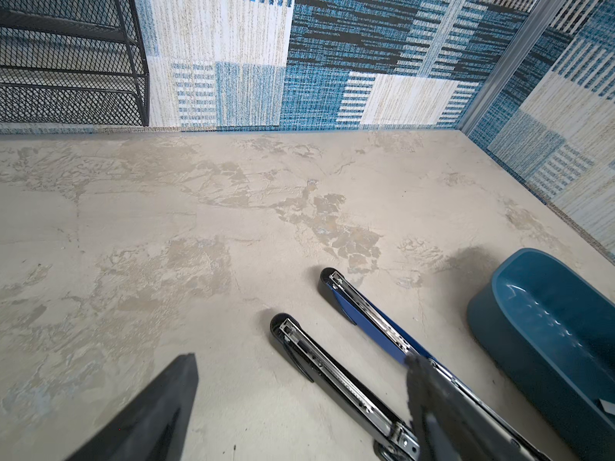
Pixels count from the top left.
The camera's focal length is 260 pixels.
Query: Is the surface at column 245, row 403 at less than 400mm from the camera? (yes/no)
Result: yes
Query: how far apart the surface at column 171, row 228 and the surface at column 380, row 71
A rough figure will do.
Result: Approximately 517mm.
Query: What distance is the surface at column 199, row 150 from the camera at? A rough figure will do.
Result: About 436mm.
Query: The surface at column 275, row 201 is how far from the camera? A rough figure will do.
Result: Close to 402mm.
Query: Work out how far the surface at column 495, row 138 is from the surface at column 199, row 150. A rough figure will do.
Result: Best guess: 756mm.
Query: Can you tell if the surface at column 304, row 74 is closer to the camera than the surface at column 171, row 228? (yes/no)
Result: no
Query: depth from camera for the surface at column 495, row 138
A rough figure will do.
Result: It's roughly 711mm from the lens.
